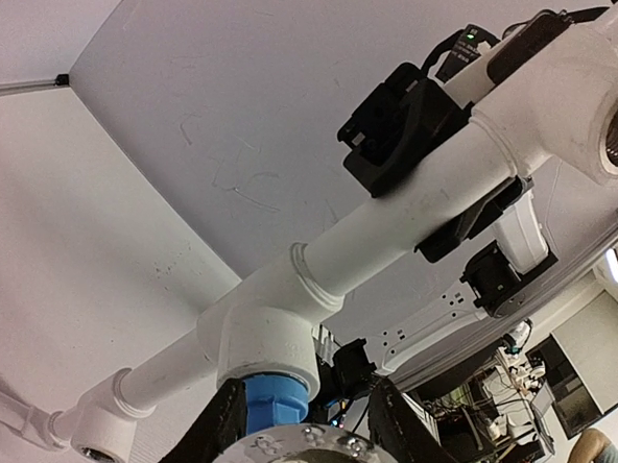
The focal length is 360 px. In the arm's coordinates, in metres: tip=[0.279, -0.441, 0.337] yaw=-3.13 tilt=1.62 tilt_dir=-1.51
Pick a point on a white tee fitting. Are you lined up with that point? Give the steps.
White tee fitting: at (261, 323)
Going straight down, the gripper lands at: (255, 420)
Gap right in the picture ≈ -0.010 m
Gap up in the picture ≈ 0.036 m
Picture right, in the arm's axes = (cos(yaw), sin(yaw)) = (cos(-3.13), sin(-3.13)) = (-1.000, -0.012)
Picture up, in the arm's axes = (-sin(yaw), cos(yaw)) = (0.012, -1.000)
Move = gap right × picture right + gap up × picture up = -0.010 × (-1.000, -0.012) + 0.036 × (0.012, -1.000) = (0.010, -0.036) m
New position = tip + move = (0.279, -0.441) + (0.010, -0.036) = (0.289, -0.477) m
Length of the move = √(0.010² + (-0.036)²) = 0.037 m
Lined up (within 0.02 m)? 0.037 ≥ 0.02, so no
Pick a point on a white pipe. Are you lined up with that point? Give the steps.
White pipe: at (470, 165)
Going straight down, the gripper lands at: (255, 420)
Gap right in the picture ≈ -0.002 m
Gap up in the picture ≈ 0.046 m
Picture right, in the arm's axes = (cos(yaw), sin(yaw)) = (cos(-3.13), sin(-3.13)) = (-1.000, -0.012)
Picture up, in the arm's axes = (-sin(yaw), cos(yaw)) = (0.012, -1.000)
Move = gap right × picture right + gap up × picture up = -0.002 × (-1.000, -0.012) + 0.046 × (0.012, -1.000) = (0.003, -0.046) m
New position = tip + move = (0.279, -0.441) + (0.003, -0.046) = (0.282, -0.487) m
Length of the move = √(0.003² + (-0.046)²) = 0.046 m
Lined up (within 0.02 m)? 0.046 ≥ 0.02, so no
